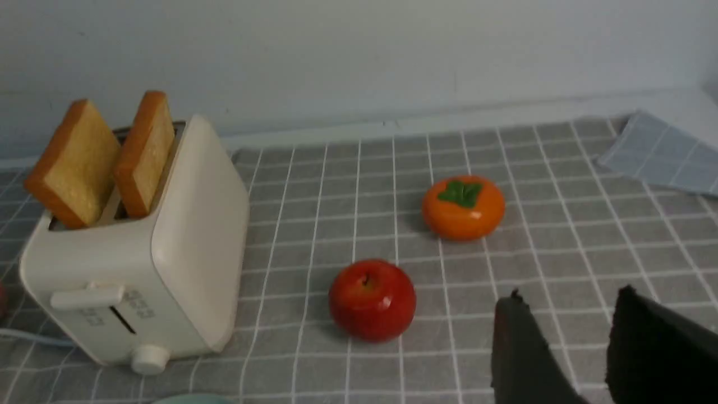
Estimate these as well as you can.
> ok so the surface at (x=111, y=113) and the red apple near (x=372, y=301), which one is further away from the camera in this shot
The surface at (x=111, y=113) is the farther one.
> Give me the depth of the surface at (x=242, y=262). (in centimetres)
Around 54.0 centimetres.
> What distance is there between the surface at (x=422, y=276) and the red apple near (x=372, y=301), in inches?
Around 4.2 inches.
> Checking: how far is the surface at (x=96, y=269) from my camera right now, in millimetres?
Somewhere near 387 millimetres.
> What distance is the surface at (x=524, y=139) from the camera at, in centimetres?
I'd estimate 66.4 centimetres.
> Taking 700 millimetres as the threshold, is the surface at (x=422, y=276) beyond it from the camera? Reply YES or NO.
NO
